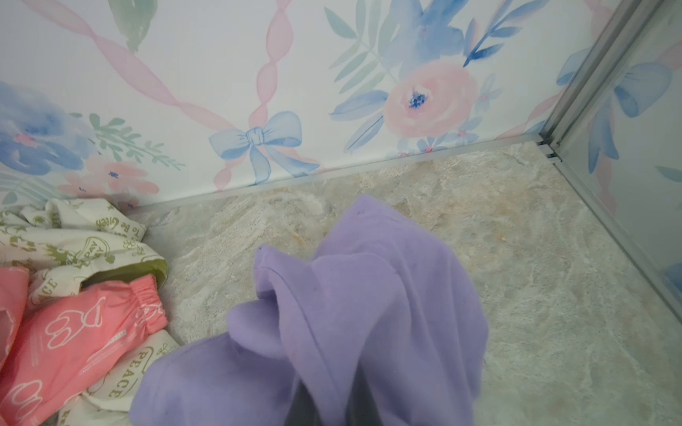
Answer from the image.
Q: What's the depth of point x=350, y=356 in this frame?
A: 7.9 cm
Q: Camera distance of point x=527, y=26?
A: 34.9 cm
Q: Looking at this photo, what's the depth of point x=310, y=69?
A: 34.6 cm
